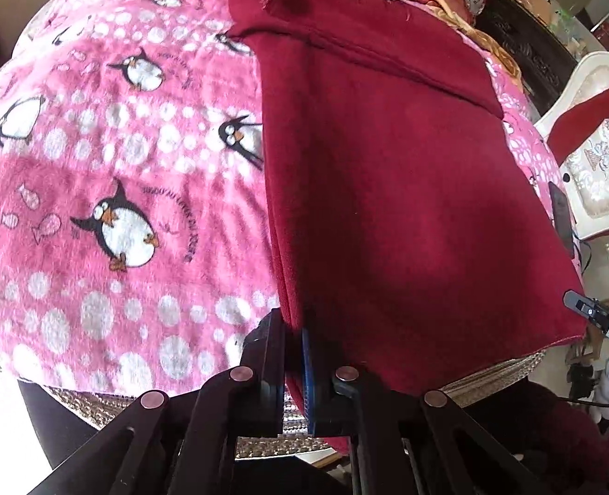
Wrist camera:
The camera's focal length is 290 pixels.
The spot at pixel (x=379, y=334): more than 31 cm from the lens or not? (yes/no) no
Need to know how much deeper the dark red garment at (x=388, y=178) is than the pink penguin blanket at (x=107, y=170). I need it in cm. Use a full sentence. The distance from the camera to the dark red garment at (x=388, y=178) exceeds that to the pink penguin blanket at (x=107, y=170) by 7.4 cm.
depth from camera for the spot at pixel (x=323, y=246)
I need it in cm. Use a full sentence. From the viewpoint of this photo, the spot at pixel (x=323, y=246) is 17.3 cm away.
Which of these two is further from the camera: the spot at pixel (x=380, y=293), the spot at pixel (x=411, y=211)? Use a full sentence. When the spot at pixel (x=380, y=293) and the spot at pixel (x=411, y=211) are compared by camera distance, the farther is the spot at pixel (x=411, y=211).
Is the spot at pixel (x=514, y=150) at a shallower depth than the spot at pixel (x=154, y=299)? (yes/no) no
